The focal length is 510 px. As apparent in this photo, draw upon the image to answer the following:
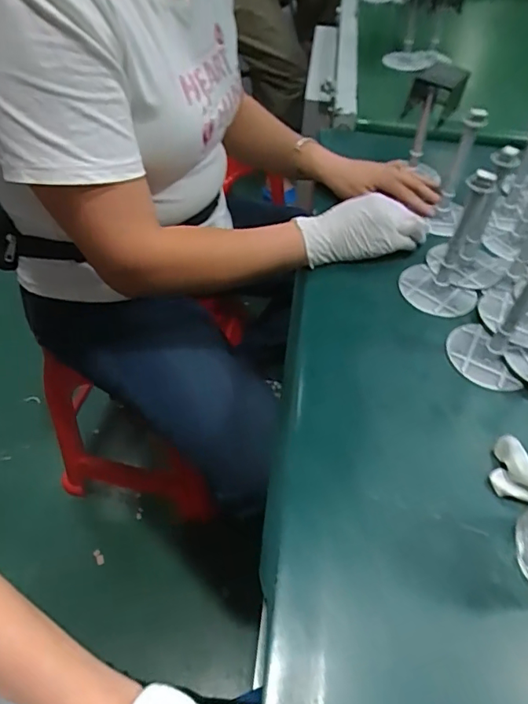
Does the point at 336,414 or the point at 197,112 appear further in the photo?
the point at 197,112

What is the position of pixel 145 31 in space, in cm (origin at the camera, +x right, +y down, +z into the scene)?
(-12.1, -32.7, 51.9)

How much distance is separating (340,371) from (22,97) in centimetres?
39.4

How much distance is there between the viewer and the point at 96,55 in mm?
443

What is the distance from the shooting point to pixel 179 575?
3.643 feet

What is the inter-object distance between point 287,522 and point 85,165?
380mm

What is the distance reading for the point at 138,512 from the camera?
1.18m

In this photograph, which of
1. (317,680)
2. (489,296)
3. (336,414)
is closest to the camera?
(317,680)

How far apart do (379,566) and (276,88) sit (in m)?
1.67

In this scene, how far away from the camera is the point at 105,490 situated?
120.1 centimetres

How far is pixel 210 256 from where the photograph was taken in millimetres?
607

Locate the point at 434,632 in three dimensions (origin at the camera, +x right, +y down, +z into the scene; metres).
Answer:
(0.128, 0.212, 0.384)

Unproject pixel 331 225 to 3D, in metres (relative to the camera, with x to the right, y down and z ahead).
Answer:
(0.088, -0.163, 0.659)

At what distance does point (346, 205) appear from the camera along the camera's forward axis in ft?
2.17

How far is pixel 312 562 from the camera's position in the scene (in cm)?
41.7

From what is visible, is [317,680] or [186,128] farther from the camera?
[186,128]

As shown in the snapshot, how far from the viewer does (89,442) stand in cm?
133.1

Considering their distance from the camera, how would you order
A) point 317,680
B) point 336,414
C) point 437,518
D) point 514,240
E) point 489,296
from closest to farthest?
point 317,680
point 437,518
point 336,414
point 489,296
point 514,240

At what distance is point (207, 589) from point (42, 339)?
25.27 inches

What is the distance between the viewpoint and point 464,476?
1.548 ft

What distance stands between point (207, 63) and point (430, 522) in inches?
22.88

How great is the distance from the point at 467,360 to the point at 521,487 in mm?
156

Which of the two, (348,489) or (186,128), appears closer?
(348,489)
